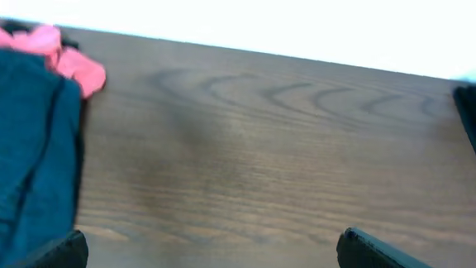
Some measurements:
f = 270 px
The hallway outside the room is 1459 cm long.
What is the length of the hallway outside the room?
The hallway is 1459 cm long.
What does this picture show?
A brown wood-grain surface with dark teal and pink fabric-like items at the left, a dark object at the right edge, and dark gripper tips at the bottom.
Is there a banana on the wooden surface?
No, there is no banana on it.
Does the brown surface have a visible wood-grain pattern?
Yes, it does.
Along the approach axis only, how far from the fingertips to the point near column 5, row 141?
About 21.3cm
